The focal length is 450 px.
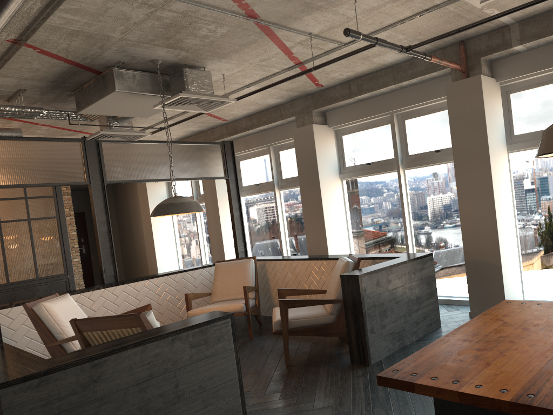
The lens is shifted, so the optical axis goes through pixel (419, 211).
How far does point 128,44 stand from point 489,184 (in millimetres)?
3668

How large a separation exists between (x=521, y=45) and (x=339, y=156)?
11.0ft

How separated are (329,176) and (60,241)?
3985 millimetres

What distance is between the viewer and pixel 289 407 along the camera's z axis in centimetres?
336

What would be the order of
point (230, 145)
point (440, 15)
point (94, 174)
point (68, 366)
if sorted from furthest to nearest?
point (230, 145) → point (94, 174) → point (440, 15) → point (68, 366)

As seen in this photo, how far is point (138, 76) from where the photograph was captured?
4678 millimetres

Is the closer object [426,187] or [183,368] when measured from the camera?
[183,368]

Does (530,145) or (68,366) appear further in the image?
(530,145)

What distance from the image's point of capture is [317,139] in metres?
6.57

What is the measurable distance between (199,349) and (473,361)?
192 centimetres

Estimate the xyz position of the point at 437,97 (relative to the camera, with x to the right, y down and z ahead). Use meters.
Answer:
(0.23, -1.42, 5.59)

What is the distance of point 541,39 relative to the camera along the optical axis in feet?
14.8

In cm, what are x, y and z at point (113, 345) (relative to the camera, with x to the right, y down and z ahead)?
(-171, 75, 252)

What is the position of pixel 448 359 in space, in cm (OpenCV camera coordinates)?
(12, 59, 181)

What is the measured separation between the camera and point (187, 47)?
4226 mm

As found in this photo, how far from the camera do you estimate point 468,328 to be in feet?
7.18

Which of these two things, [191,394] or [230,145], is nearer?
[191,394]

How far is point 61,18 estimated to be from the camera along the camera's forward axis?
133 inches

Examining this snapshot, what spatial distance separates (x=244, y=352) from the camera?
4.84m

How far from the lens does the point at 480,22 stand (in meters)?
3.57

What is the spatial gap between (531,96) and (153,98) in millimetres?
4195

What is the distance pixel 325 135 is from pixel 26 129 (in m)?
4.40

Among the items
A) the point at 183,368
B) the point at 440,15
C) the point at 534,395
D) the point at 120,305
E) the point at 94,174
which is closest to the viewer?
the point at 534,395
